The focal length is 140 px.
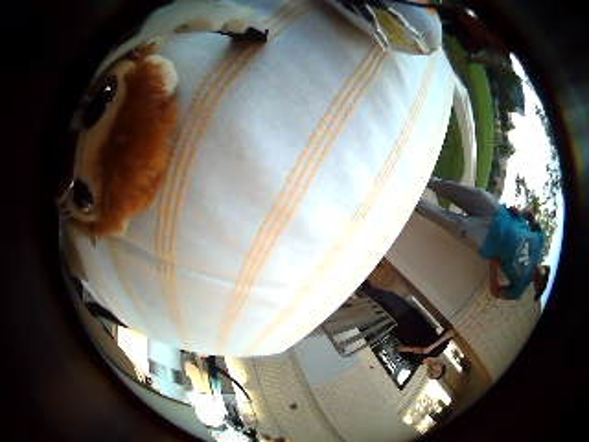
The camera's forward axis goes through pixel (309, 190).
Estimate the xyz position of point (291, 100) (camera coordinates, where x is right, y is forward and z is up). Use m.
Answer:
(-0.008, 0.060, 0.052)

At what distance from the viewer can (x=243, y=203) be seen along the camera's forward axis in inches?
2.87

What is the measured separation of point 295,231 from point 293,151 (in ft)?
0.169

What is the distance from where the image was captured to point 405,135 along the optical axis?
0.098 m

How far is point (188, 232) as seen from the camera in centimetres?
6.6

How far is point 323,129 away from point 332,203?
0.159ft

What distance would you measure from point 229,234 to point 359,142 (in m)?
0.102

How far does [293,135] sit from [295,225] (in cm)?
5.6

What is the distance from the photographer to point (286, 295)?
121 mm

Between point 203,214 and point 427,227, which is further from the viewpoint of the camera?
point 427,227

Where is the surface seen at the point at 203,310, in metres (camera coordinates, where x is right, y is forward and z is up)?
(-0.105, 0.093, -0.108)

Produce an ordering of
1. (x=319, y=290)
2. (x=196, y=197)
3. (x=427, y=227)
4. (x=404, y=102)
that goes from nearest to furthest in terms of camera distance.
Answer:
(x=196, y=197), (x=404, y=102), (x=319, y=290), (x=427, y=227)

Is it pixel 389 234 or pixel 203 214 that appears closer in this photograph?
pixel 203 214

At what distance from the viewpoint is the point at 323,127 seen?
0.072 metres

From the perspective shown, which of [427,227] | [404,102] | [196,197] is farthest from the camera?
[427,227]

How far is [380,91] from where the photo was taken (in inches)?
2.90

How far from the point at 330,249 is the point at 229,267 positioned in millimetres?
81

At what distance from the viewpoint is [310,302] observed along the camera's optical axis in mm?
145

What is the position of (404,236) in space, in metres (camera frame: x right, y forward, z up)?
(1.024, 1.264, -0.358)

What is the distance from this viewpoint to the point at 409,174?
0.120 metres

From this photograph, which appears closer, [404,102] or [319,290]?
[404,102]

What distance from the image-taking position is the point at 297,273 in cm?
11.2

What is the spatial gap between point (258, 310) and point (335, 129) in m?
0.176
